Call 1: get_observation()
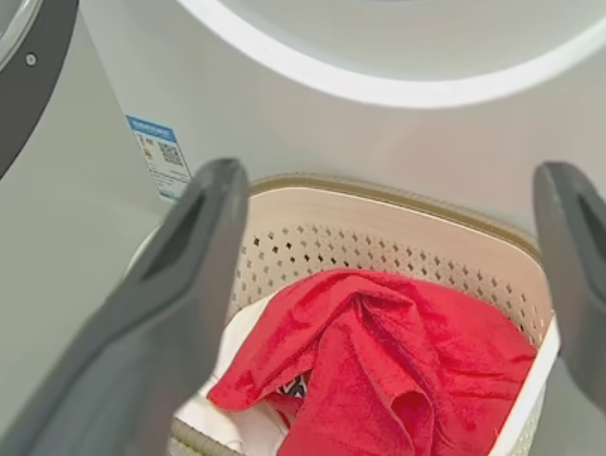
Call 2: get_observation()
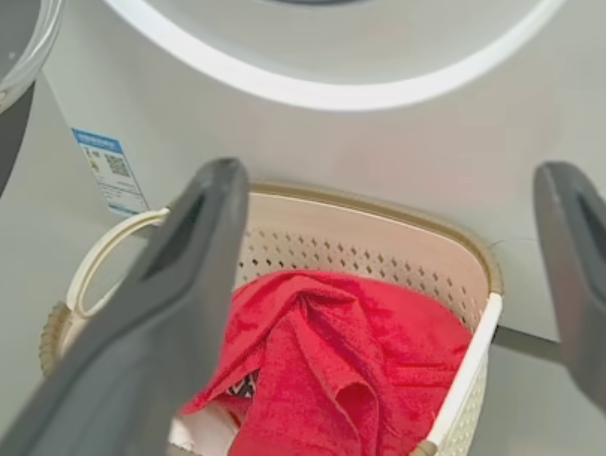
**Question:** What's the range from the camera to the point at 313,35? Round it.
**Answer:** 53 centimeters

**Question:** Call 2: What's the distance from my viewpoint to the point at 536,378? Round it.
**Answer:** 62 centimeters

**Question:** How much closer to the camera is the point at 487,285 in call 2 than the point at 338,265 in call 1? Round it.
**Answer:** 11 centimeters

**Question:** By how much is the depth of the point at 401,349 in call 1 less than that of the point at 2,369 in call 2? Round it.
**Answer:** 24 centimeters

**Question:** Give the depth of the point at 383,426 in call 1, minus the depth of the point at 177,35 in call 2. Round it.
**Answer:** -8 centimeters

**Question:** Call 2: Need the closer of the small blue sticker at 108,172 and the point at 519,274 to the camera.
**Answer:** the point at 519,274

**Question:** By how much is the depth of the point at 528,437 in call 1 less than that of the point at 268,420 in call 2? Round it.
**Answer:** 8 centimeters

